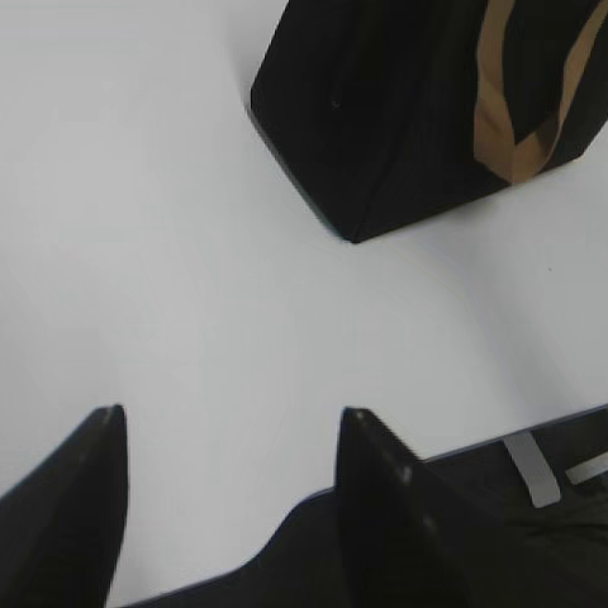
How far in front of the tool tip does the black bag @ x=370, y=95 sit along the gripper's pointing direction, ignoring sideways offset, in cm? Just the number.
24.0
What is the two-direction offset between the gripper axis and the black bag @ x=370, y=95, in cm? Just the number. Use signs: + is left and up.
(-7.3, 5.2)
